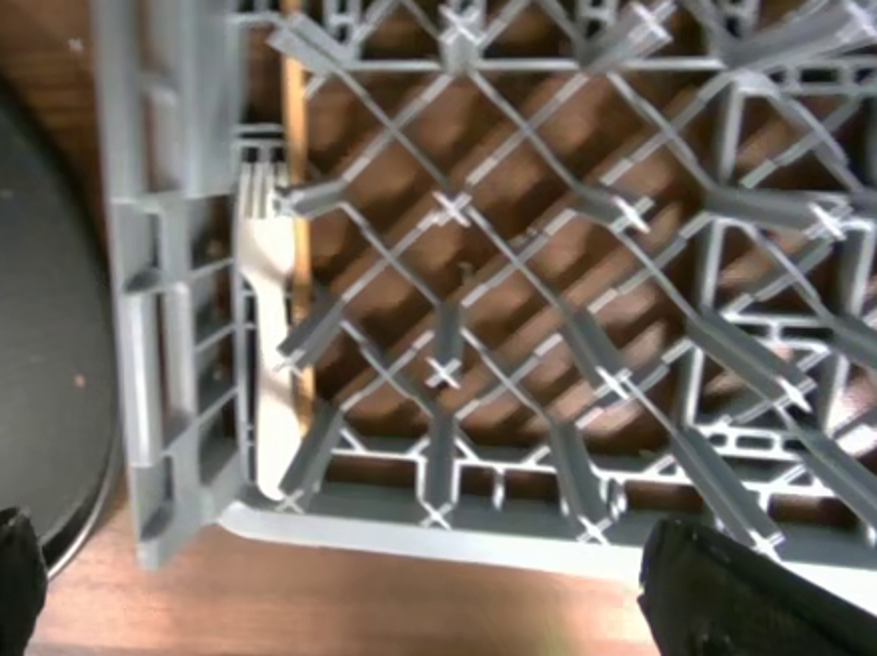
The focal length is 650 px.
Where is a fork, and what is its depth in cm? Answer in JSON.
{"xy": [263, 229], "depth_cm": 28.4}
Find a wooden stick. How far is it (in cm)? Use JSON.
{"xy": [291, 141], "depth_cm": 27.7}
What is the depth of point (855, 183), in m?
0.247
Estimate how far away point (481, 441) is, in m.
0.315
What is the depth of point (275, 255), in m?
0.286
